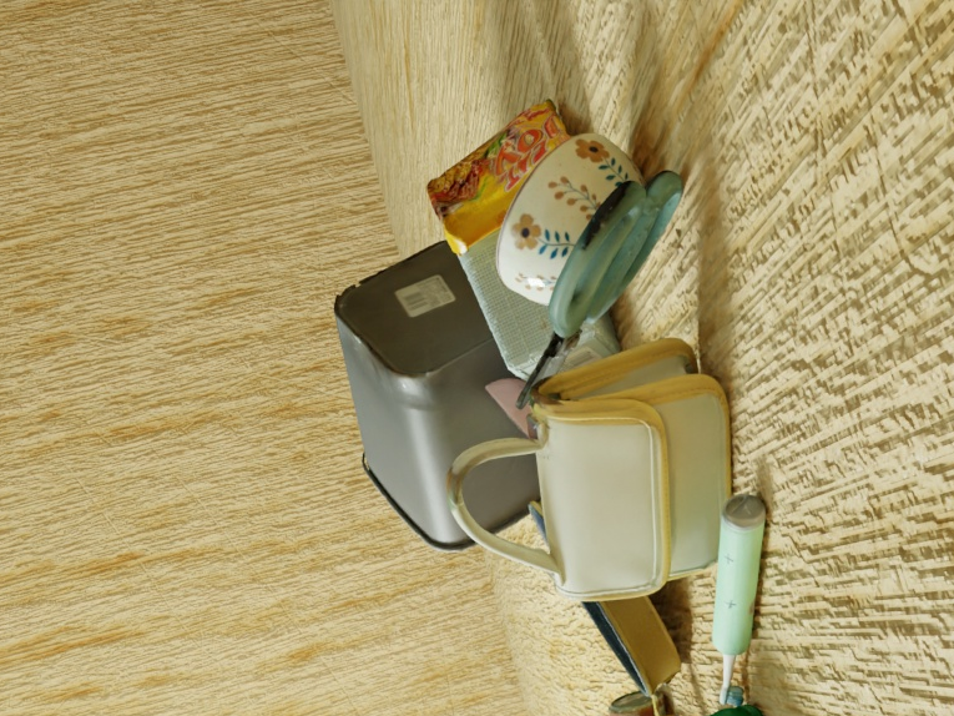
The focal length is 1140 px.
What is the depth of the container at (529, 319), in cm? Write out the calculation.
Edges: (476, 243), (532, 371)
Physical span: about 11.1 cm
Span in the image = sqrt((532 - 476)^2 + (371 - 243)^2) = 140 px
Depth = focal length * physical span / span in the image = 1140 * 11.1 / 140 = 90.4 cm
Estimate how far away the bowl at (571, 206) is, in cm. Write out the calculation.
Edges: (612, 141), (504, 285)
Physical span: about 11.4 cm
Span in the image = sqrt((612 - 504)^2 + (285 - 141)^2) = 180 px
Depth = focal length * physical span / span in the image = 1140 * 11.4 / 180 = 72.2 cm
